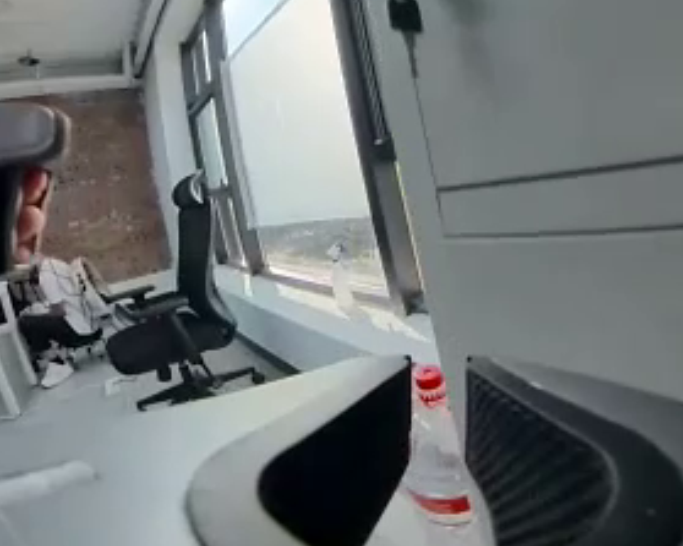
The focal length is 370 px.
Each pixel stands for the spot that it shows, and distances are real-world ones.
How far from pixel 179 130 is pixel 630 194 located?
4003 mm

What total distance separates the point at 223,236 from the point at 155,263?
1426 millimetres

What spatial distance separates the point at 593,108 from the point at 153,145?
4.744m

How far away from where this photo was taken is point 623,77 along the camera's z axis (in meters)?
0.118

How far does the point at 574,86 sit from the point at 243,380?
88.75 inches

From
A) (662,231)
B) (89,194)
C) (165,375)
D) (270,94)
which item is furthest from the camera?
(89,194)

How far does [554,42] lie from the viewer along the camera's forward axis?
0.136 metres

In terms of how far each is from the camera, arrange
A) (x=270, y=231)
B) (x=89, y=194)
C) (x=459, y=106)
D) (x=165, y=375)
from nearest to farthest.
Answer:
(x=459, y=106) < (x=165, y=375) < (x=270, y=231) < (x=89, y=194)

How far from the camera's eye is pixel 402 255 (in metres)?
1.503

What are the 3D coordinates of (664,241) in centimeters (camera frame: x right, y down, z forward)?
(14.6, -0.6, 13.1)

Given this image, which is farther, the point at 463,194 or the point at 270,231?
the point at 270,231

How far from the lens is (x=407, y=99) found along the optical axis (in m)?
0.223

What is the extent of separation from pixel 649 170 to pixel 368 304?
173.2 cm

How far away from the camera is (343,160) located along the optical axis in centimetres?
172.1

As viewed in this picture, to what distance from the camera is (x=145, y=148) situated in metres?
4.318

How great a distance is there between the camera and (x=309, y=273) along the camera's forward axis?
2405 millimetres

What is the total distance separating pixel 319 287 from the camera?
2.195 m

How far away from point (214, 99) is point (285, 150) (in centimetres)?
112.7

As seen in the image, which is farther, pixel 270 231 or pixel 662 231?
pixel 270 231

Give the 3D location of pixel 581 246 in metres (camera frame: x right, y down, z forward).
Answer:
(0.122, -0.009, 0.166)

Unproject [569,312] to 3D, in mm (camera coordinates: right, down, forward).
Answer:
(123, 27, 185)

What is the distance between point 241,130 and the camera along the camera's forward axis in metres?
2.668

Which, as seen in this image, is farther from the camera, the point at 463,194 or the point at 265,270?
the point at 265,270
